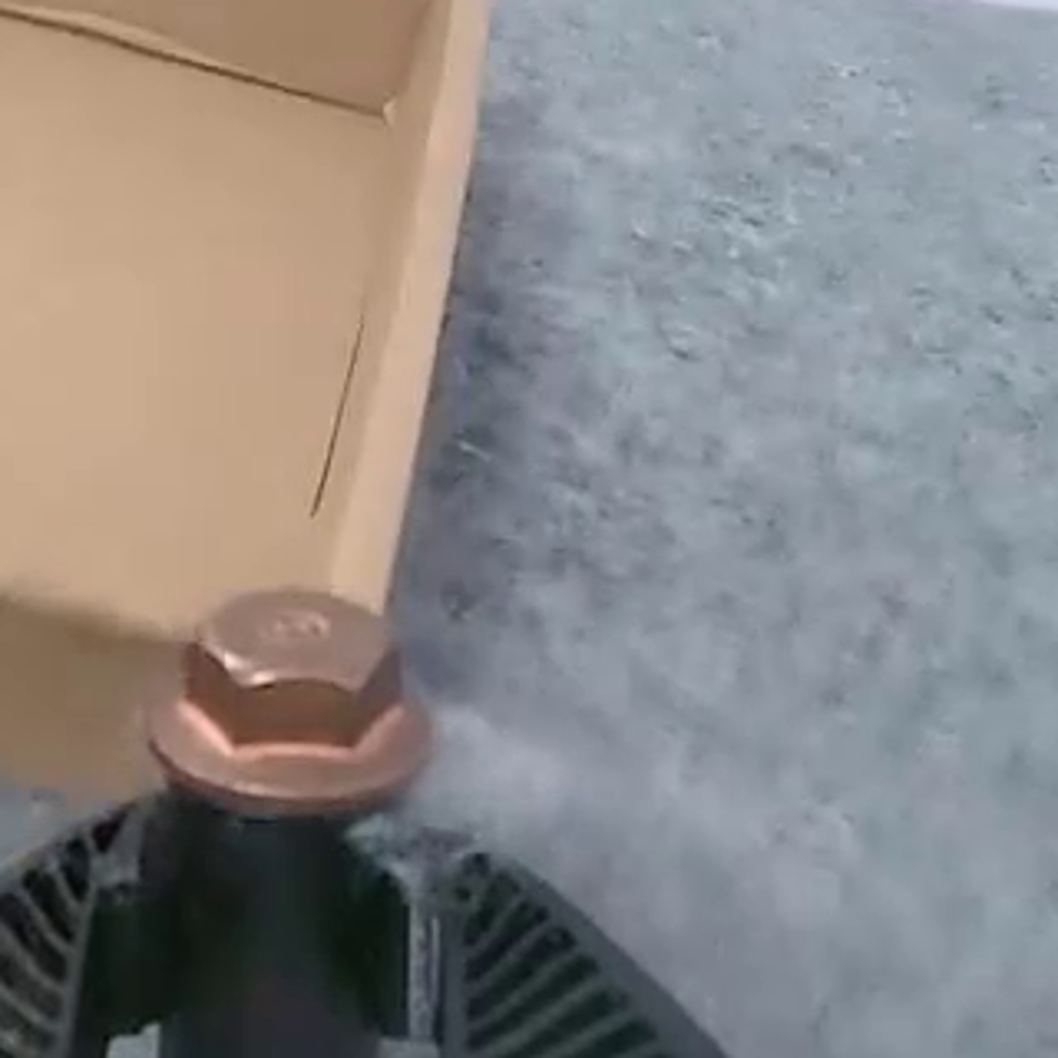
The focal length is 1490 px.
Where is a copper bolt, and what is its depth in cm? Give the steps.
Position in the image: (289, 719)
Edge pixels: (157, 702), (411, 702)
Size in the image = 411 − 157 = 254 px
True size ≈ 2.0 cm
Depth = focal length × true size ÷ size in the image = 1490 × 2.0 ÷ 254 = 11.7 cm
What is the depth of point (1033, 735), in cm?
20.8
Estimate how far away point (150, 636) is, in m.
0.148
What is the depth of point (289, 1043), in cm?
11.6
